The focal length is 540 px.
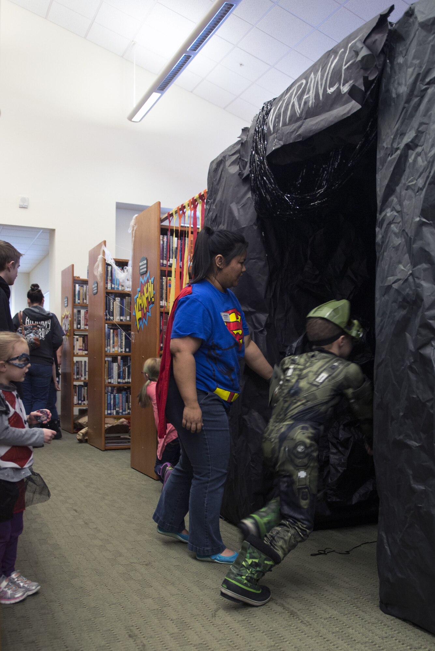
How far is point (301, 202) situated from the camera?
210cm

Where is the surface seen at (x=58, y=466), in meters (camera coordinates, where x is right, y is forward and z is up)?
(-1.16, 3.91, -1.03)

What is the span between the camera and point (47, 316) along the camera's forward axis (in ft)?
16.8

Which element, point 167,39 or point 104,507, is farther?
point 167,39

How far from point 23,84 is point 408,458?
21.8ft

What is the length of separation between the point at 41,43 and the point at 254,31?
278 centimetres

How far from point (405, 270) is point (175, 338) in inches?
33.2

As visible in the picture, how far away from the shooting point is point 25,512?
107 inches

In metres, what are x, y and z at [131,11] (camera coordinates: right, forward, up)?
(-0.96, 6.04, 3.53)

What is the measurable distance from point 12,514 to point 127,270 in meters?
3.49

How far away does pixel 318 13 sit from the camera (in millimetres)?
5031

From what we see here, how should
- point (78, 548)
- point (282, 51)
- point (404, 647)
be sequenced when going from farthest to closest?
point (282, 51), point (78, 548), point (404, 647)

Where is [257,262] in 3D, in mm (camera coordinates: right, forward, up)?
(175, 2332, 273)

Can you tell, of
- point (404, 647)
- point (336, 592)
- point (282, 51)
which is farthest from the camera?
point (282, 51)

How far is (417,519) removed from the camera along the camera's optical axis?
4.82 ft

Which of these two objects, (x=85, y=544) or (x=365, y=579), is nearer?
(x=365, y=579)

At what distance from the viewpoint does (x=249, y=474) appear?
230 centimetres

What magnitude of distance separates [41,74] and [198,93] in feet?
6.73

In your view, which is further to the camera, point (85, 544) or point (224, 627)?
point (85, 544)

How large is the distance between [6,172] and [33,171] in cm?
32

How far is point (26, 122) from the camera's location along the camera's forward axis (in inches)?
255

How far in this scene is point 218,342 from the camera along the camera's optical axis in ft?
6.58

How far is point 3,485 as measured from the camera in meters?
1.59
